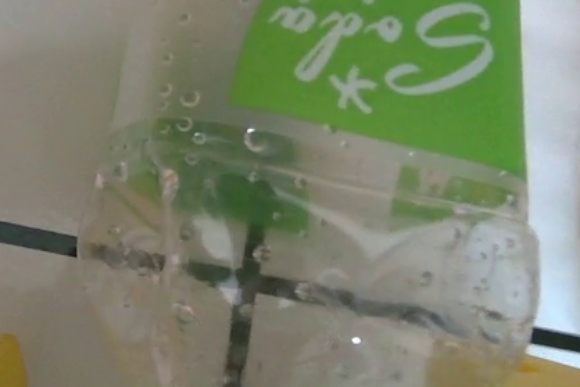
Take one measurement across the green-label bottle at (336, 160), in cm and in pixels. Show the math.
Physical span ≈ 5.0 cm
Edges: (107, 160), (525, 160)
Apparent span = 525 - 107 = 418 px
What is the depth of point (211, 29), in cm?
6.2
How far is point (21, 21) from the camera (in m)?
0.114
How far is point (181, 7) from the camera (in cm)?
6.5
